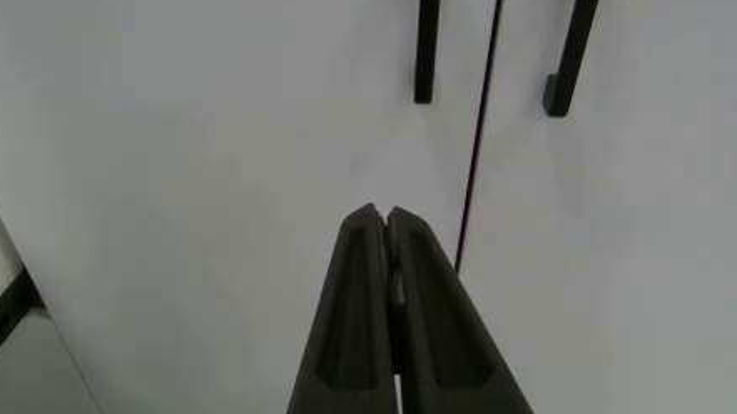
Prompt: Who's farther from the camera here, the white cabinet doors seen at (233, 137) or pixel (532, 281)?
Response: Pixel (532, 281).

Prompt: Could you estimate how far pixel (416, 106) is from the camera? No need to be exact.
Response: 36 cm.

Prompt: Which one's nearer, pixel (193, 333) or pixel (665, 281)?
Response: Pixel (665, 281).

Prompt: How far is pixel (492, 12) from where the picture was taken? No need to be exact.
Response: 33 cm.

Prompt: Roughly how far is the white cabinet doors seen at (233, 137) from pixel (492, 12) in the actual scene? No need to be exact.
Response: 19 cm.

Prompt: Let me know the depth of pixel (279, 70). No need to be exact.
Response: 36 cm.

Prompt: What distance separates pixel (10, 157) from the camera? No need to be exact.
Response: 41 cm.

Prompt: Estimate, in the real 3D scene, the distance from pixel (416, 106) to pixel (532, 281). No need to be exact.
Response: 18 cm.

